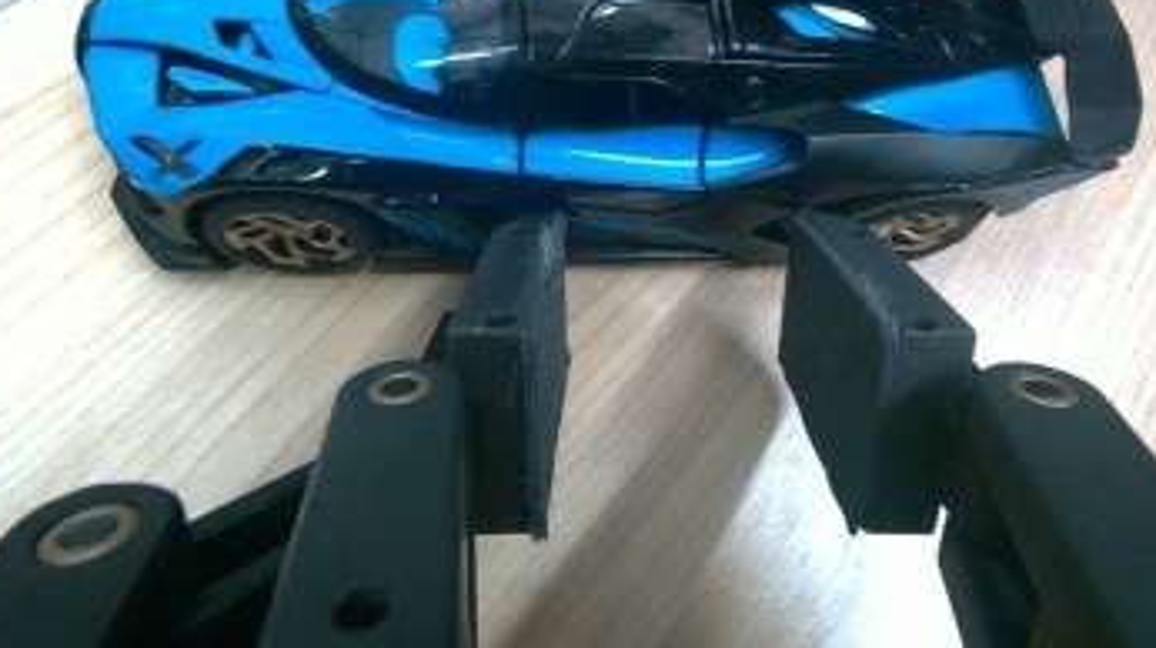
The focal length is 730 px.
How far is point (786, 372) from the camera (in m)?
0.106
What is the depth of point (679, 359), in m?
0.113
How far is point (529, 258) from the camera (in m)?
0.079
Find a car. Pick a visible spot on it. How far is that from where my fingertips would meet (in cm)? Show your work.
Where the fingertips would meet: at (673, 295), depth ≈ 11.4 cm
Car: at (422, 41), depth ≈ 8.8 cm
Forward = object depth - fingertip depth = 8.8 - 11.4 = -2.6 cm
Right of the fingertips ≈ -3.2 cm
Down from the fingertips ≈ -3.2 cm
Distance = sqrt(forward^2 + right^2 + down^2) = sqrt((-2.6)^2 + (-3.2)^2 + (-3.2)^2) = 5.2 cm
